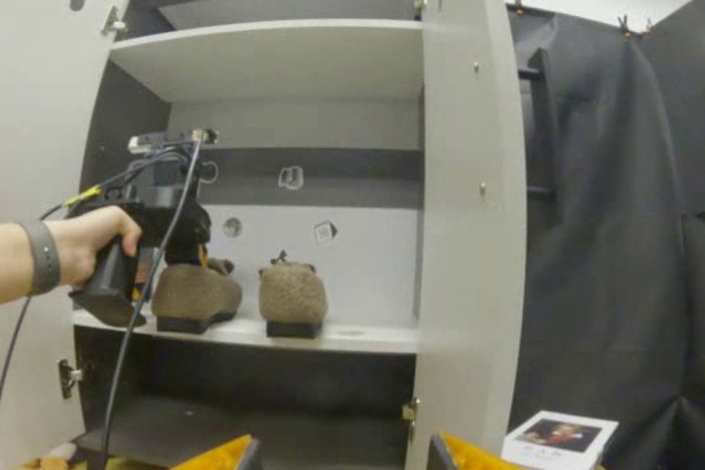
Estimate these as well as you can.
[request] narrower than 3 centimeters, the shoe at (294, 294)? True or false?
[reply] false
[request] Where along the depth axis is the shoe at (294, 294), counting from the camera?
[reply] roughly 43.3 centimeters
